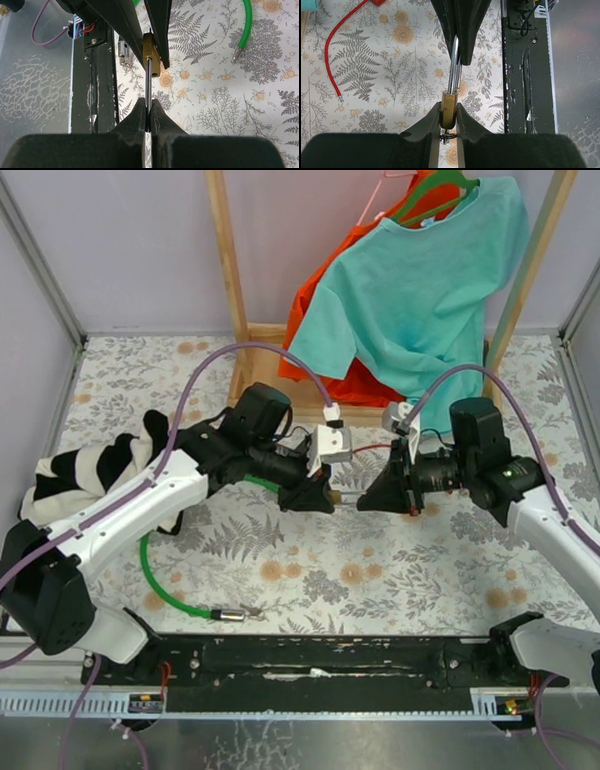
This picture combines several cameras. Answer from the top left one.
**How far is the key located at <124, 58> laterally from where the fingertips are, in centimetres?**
Something like 5.8 centimetres left.

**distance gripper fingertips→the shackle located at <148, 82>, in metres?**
That's about 0.020 metres.

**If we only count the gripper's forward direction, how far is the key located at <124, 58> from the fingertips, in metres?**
0.232 metres from the fingertips.

